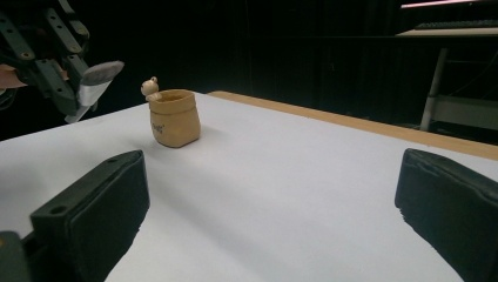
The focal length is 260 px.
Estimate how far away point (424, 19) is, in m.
1.593
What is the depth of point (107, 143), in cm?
43.3
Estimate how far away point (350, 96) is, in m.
2.066
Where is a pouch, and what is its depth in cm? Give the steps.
Pixel: (174, 118)
Endpoints: (150, 116), (195, 104)
Size in the image = √((195 − 150)² + (116 − 104)²) = 47 px
True size ≈ 7.3 cm
Depth = focal length × true size / size in the image = 260 × 7.3 / 47 = 40.4 cm
